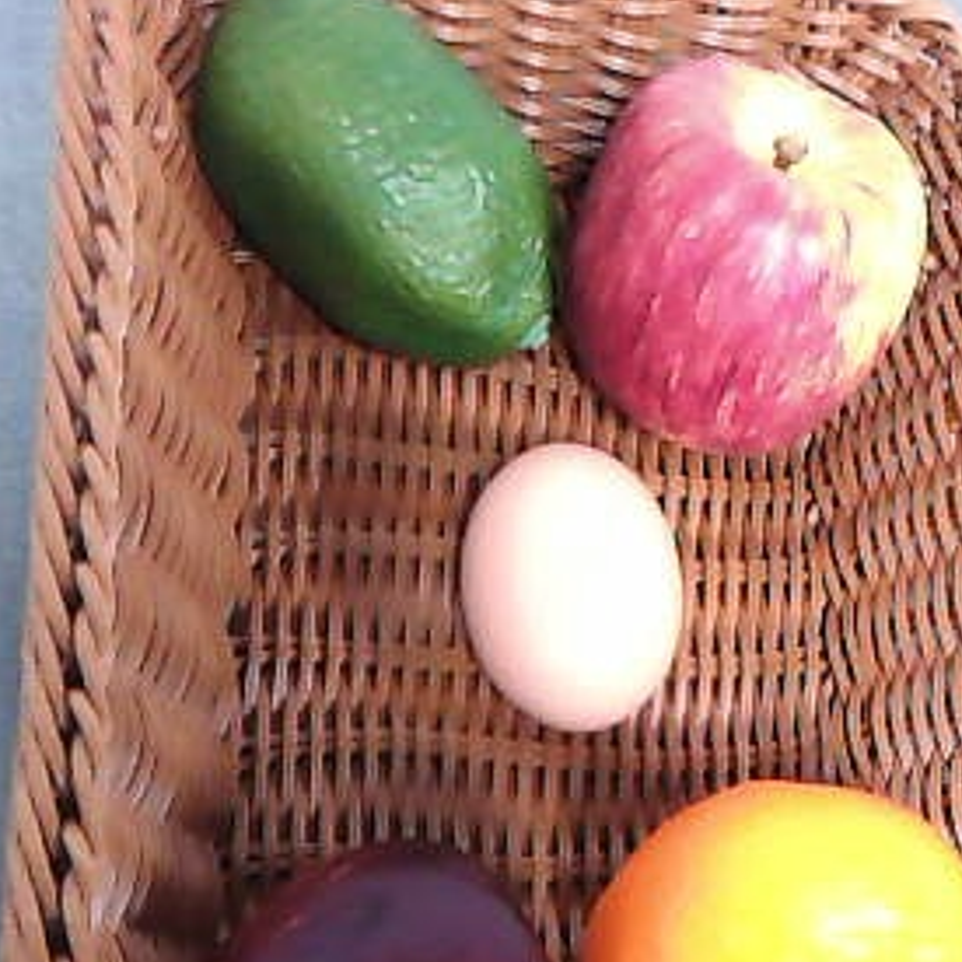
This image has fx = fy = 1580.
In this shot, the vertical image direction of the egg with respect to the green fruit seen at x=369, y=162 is down.
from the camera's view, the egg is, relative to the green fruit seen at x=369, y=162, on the right.
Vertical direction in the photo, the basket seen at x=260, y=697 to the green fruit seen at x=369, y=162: up.
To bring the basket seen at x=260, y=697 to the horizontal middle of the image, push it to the right.
